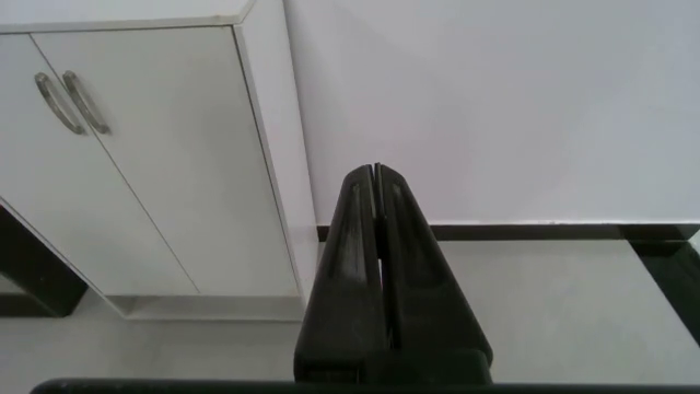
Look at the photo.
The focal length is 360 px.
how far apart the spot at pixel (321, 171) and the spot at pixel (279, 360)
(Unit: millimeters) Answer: 493 millimetres
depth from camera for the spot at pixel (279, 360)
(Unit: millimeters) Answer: 872 millimetres
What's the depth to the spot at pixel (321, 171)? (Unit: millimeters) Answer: 980 millimetres
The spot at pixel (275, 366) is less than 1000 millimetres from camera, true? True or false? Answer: true
